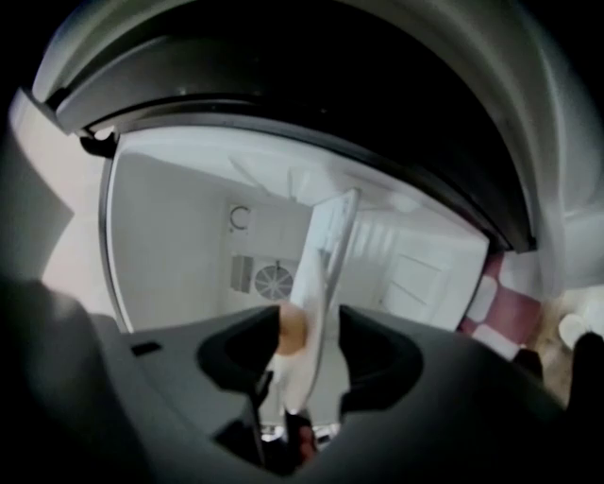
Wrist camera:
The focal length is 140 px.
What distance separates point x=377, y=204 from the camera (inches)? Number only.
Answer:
4.6
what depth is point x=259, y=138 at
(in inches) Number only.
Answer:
2.5
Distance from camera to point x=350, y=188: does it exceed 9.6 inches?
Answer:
no
